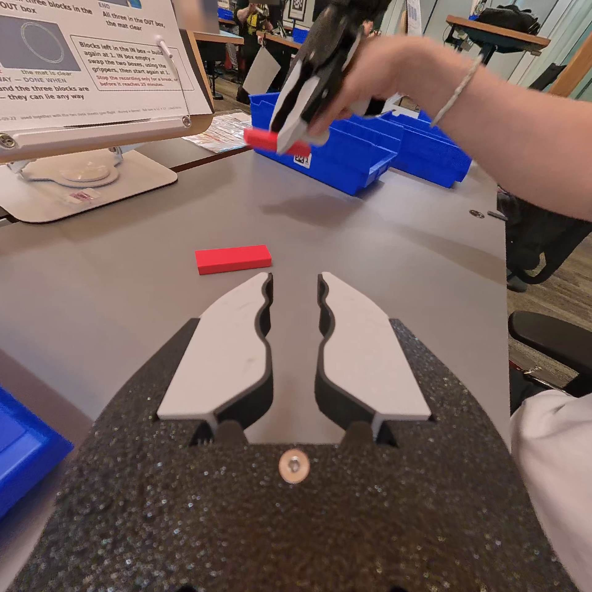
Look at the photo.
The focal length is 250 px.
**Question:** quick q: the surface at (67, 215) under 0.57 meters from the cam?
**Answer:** Yes.

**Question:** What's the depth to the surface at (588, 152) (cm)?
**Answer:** The camera is 25.3 centimeters from the surface at (588, 152).

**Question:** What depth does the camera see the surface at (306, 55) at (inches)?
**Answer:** 11.6 inches or so.

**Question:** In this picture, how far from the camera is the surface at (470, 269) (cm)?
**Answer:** It's roughly 41.2 centimeters from the lens.

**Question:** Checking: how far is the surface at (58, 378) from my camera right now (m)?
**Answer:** Close to 0.200 meters.

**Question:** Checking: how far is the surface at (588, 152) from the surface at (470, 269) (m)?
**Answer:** My estimate is 0.190 meters.

